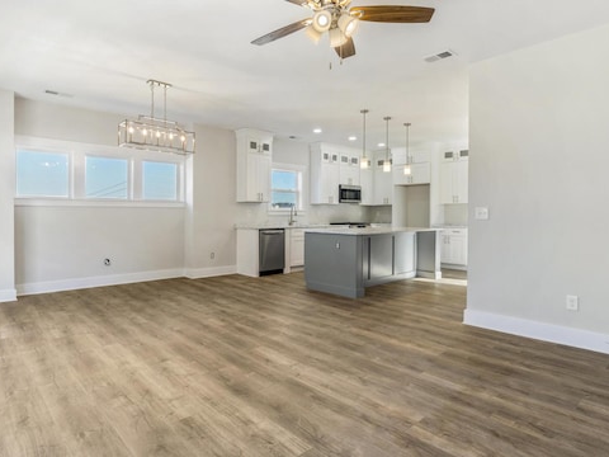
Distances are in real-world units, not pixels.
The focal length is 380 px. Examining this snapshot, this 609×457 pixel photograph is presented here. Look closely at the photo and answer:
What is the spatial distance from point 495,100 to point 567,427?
297 centimetres

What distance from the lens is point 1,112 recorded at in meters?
4.75

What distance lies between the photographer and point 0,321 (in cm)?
390

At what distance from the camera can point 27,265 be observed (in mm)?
5215

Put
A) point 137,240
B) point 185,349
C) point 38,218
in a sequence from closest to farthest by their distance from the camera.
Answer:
point 185,349, point 38,218, point 137,240

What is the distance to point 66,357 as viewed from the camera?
298 cm

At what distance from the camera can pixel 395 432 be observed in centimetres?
202

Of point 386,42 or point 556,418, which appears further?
point 386,42

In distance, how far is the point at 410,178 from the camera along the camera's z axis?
342 inches

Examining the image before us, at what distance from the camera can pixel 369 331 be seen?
3.74 m

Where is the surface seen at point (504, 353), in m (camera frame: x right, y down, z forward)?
(1.65, 1.04, 3.21)

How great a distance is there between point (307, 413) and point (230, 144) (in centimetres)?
591

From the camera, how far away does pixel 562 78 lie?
3.46 meters

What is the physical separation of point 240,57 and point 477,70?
8.01 ft

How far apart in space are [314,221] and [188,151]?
14.4ft

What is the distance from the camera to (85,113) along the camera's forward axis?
225 inches

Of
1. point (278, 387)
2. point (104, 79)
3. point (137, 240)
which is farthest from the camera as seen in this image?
point (137, 240)

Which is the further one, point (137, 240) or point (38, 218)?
point (137, 240)

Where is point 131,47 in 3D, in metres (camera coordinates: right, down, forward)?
(-1.68, -1.75, 3.59)

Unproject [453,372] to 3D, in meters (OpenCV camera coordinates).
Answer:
(1.08, 1.05, 2.81)

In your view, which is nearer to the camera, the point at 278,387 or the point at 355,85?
the point at 278,387

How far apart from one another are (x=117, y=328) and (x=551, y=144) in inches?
178

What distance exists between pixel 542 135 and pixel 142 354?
404 centimetres
